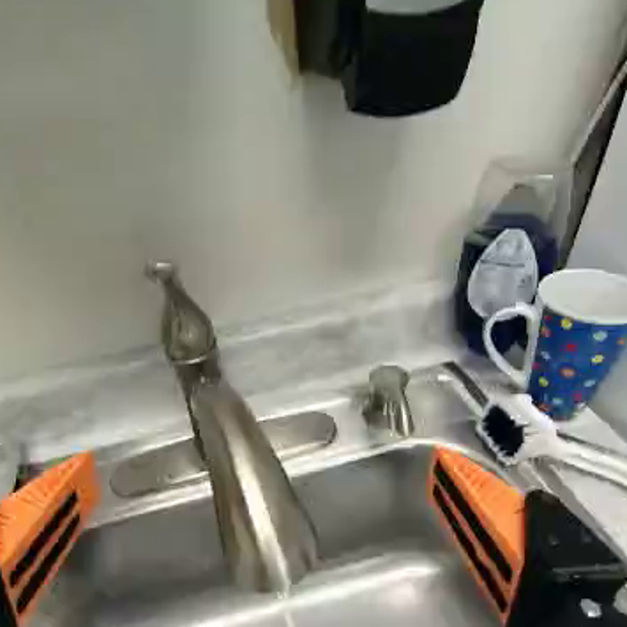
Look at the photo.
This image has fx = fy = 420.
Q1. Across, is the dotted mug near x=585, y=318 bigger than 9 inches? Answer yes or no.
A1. no

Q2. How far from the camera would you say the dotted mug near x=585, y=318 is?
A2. 36.2 centimeters or so.

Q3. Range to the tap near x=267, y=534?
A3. Roughly 21.3 centimeters from the viewpoint.

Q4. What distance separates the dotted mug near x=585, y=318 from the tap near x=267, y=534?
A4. Somewhere around 33.9 centimeters.

